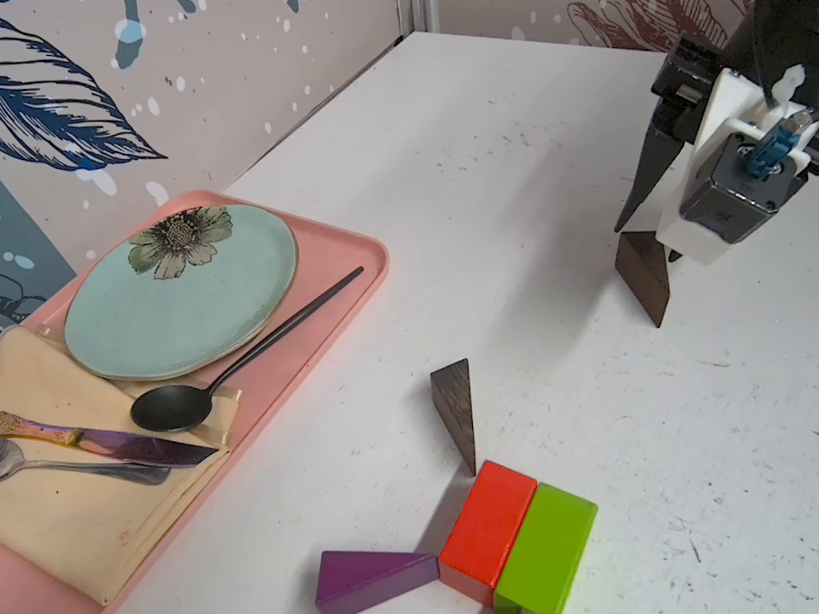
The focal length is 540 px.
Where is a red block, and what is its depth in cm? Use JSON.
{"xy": [478, 546], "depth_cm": 26.3}
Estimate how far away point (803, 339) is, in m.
0.331
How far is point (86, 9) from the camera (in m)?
0.452
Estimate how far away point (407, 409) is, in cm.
35.6
